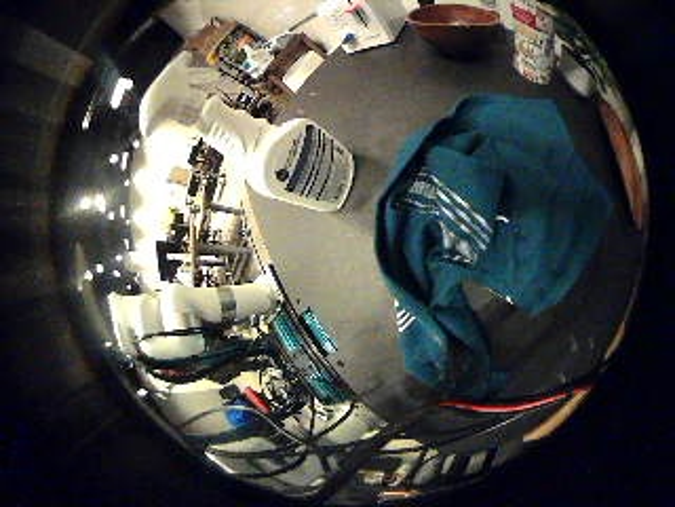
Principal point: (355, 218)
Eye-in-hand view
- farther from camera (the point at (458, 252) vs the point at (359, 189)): the point at (359, 189)
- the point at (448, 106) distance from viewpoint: 7.8 inches
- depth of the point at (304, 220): 11.9 inches
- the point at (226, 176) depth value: 128.1 inches
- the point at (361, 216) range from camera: 9.5 inches
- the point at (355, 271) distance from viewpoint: 9.0 inches
